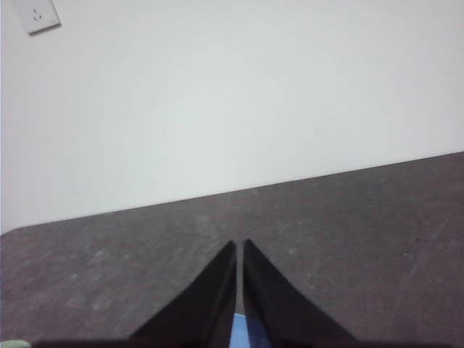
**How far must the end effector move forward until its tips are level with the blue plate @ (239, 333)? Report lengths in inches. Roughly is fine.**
Approx. 8 in

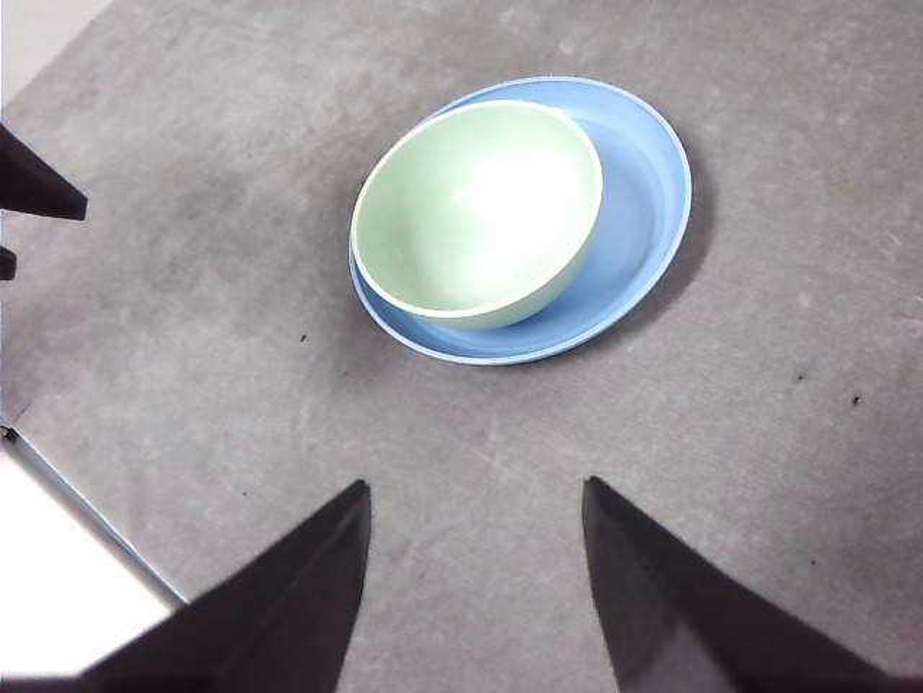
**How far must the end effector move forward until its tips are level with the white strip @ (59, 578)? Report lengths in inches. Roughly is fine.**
Approx. 8 in

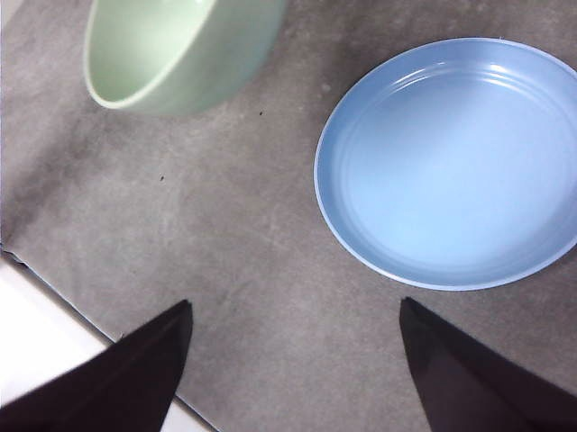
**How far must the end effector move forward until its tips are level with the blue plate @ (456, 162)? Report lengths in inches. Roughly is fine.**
Approx. 8 in

